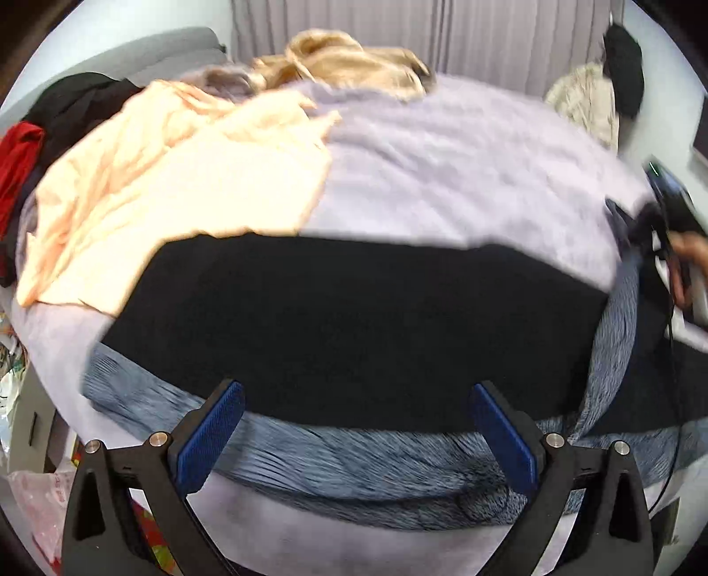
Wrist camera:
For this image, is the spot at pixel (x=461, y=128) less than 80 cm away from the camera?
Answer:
yes
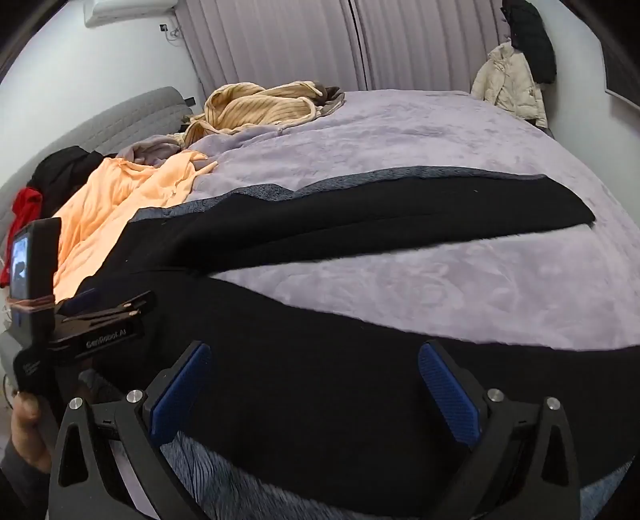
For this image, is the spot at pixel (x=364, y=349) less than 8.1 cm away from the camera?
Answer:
no
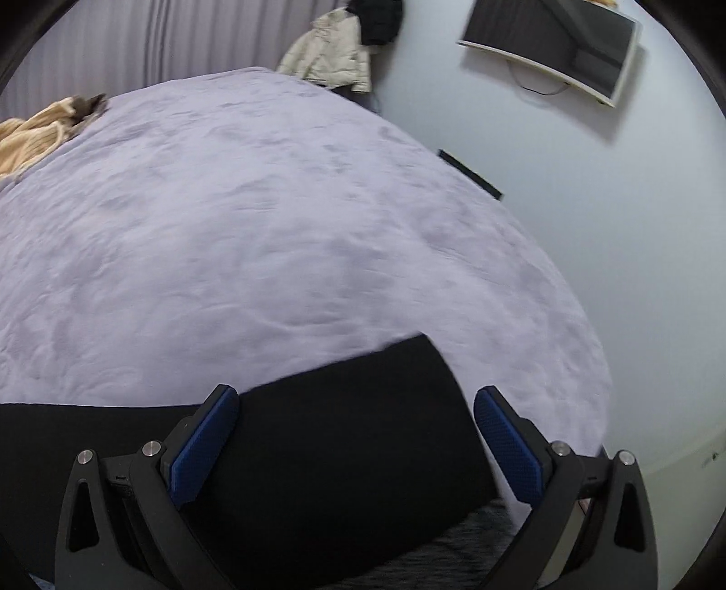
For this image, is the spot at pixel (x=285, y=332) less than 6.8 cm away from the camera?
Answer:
no
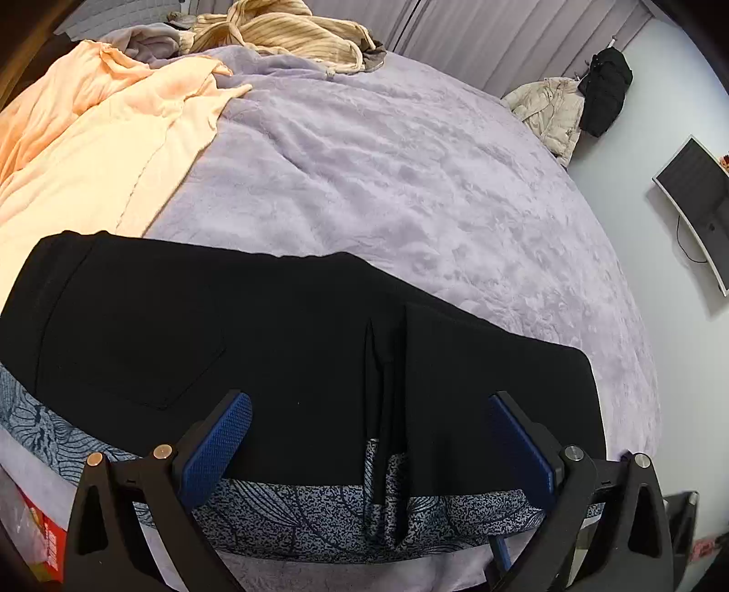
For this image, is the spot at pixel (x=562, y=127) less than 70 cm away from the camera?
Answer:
no
